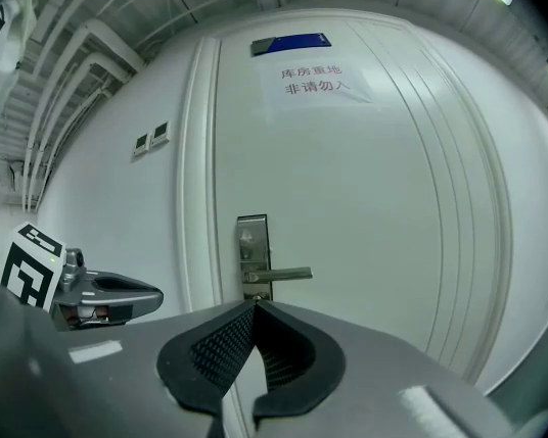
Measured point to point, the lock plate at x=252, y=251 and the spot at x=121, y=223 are 21.0 in apart.
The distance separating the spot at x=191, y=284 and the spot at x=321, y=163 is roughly 16.7 in.
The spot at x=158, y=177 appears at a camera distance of 15.9 in.
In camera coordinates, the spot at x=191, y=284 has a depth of 13.2 in.
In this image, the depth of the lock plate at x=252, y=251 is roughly 12.8 in.
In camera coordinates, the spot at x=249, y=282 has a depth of 12.6 in.
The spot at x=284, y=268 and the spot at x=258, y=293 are 3.2 in apart.
